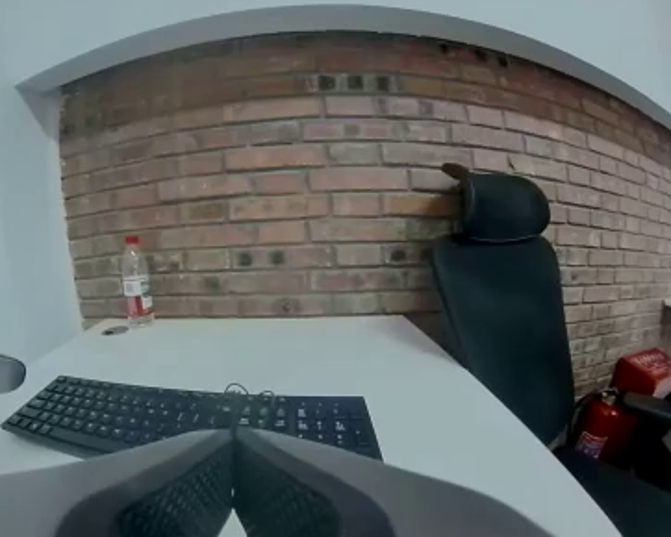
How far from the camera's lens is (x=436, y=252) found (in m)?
0.483

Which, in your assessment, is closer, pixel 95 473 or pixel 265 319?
pixel 95 473

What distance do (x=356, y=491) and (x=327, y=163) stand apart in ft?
2.144

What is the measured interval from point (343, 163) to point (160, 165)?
1.426 feet

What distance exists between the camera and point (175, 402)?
0.876 ft

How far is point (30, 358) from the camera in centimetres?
38.0

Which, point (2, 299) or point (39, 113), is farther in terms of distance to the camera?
point (39, 113)

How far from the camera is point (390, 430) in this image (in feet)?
0.993

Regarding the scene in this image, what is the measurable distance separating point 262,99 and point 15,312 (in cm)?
77.1

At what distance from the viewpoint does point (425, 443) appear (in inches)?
11.15

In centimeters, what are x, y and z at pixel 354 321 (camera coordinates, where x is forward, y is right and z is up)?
(66.3, 4.7, -12.1)

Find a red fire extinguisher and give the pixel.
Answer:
[607,423]

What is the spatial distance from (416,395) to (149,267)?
0.637 metres

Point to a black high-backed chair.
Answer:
(488, 297)

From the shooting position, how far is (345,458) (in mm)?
84

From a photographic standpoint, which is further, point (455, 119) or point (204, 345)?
point (455, 119)

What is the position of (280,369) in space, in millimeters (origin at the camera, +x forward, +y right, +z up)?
(426, -81, -161)

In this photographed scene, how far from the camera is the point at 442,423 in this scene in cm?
31.9

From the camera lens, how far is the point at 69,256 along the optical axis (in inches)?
21.29
